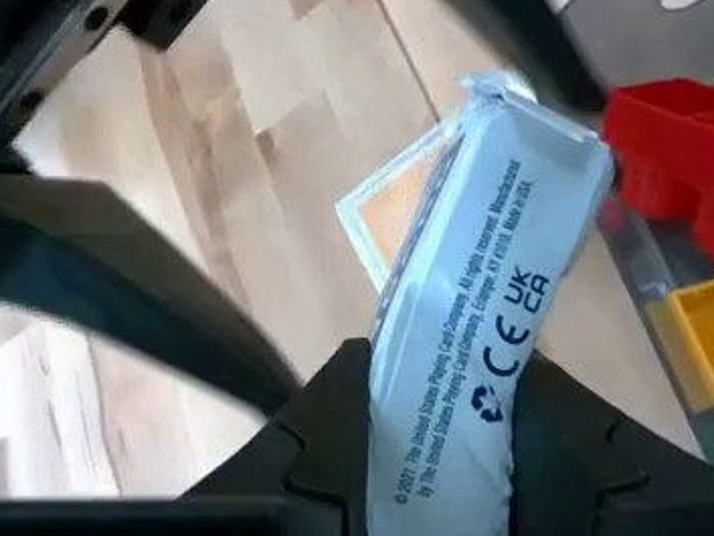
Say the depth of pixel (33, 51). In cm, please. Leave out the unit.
12
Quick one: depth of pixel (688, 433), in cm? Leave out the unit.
21
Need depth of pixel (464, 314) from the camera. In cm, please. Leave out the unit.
8
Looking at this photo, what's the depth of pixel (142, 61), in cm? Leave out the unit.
37
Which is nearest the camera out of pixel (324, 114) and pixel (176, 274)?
pixel (176, 274)
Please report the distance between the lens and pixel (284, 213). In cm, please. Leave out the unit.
31
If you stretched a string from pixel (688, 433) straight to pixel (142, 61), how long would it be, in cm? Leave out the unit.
33
